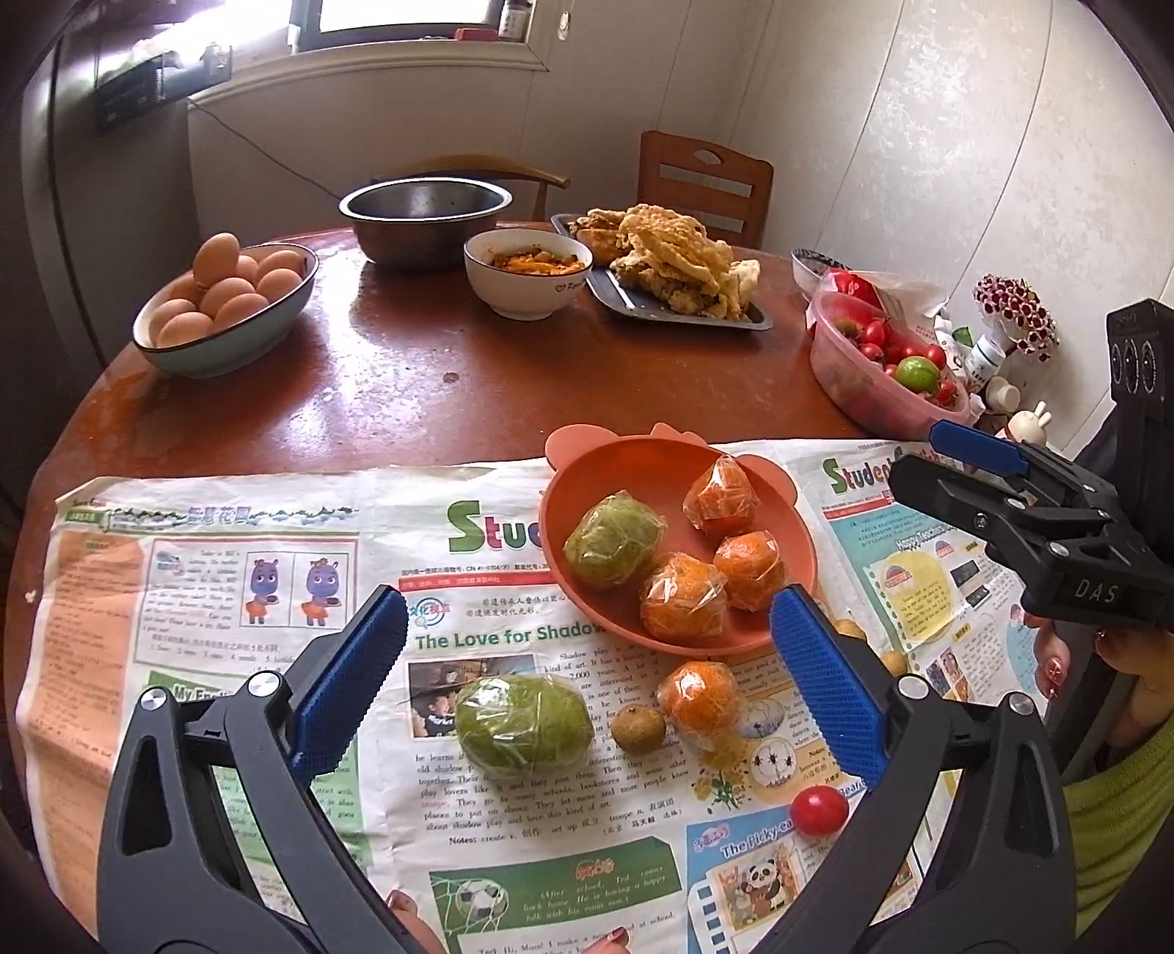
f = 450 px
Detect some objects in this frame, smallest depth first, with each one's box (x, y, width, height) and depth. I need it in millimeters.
1. green wrapped fruit: [455, 675, 139, 105], 141 mm
2. red cherry tomato: [790, 785, 59, 53], 142 mm
3. orange wrapped fruit: [657, 661, 88, 90], 164 mm
4. orange wrapped fruit: [640, 553, 87, 90], 189 mm
5. green wrapped fruit: [564, 491, 103, 98], 202 mm
6. orange wrapped fruit: [714, 531, 72, 80], 208 mm
7. orange wrapped fruit: [682, 455, 77, 84], 238 mm
8. white bowl: [133, 242, 185, 137], 250 mm
9. orange plastic bowl: [539, 424, 278, 234], 255 mm
10. brown egg: [214, 293, 55, 39], 256 mm
11. brown egg: [200, 277, 55, 41], 264 mm
12. brown egg: [256, 269, 46, 34], 285 mm
13. brown egg: [257, 250, 46, 33], 316 mm
14. white bowl: [464, 229, 130, 92], 350 mm
15. metal tray: [551, 214, 222, 118], 467 mm

